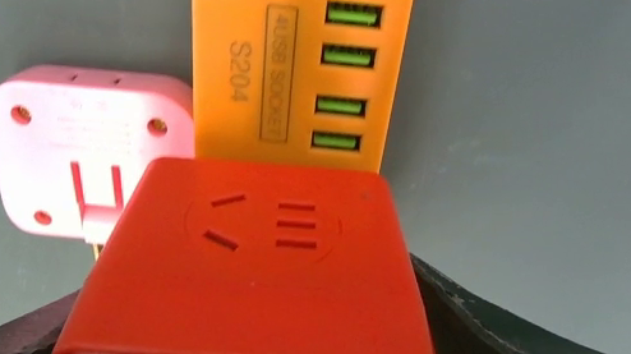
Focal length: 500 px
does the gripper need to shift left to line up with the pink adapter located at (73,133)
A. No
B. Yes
B

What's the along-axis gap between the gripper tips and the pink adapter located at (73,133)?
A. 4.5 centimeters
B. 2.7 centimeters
B

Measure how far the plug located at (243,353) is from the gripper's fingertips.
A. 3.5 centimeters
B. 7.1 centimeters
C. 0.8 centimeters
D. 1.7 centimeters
B

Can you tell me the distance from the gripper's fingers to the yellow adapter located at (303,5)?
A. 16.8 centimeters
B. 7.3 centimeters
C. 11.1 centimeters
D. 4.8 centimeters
B

